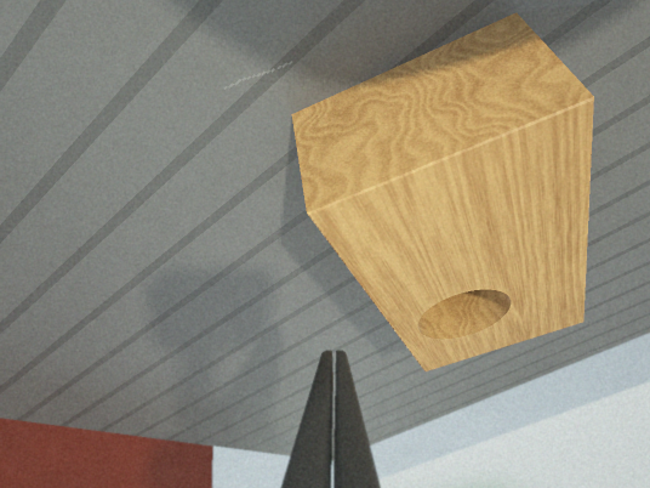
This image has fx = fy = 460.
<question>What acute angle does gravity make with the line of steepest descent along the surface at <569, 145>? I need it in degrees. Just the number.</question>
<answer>90</answer>
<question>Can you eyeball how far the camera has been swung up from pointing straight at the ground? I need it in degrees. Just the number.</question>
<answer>52</answer>
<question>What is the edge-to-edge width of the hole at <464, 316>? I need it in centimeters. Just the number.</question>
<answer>3.8</answer>
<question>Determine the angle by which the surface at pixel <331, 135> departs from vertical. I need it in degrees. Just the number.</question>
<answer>0</answer>
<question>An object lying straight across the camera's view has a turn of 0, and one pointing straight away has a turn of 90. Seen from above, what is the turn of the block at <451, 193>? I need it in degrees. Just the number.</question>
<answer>66</answer>
